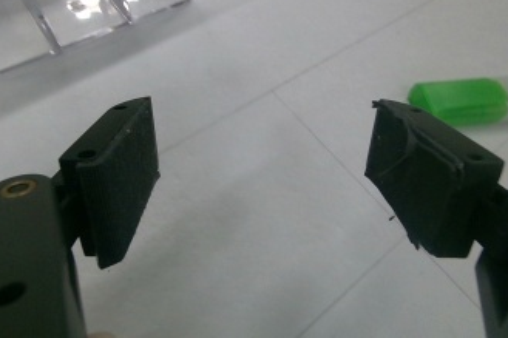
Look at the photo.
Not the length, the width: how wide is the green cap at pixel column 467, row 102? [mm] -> 22 mm
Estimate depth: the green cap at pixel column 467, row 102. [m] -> 0.157 m
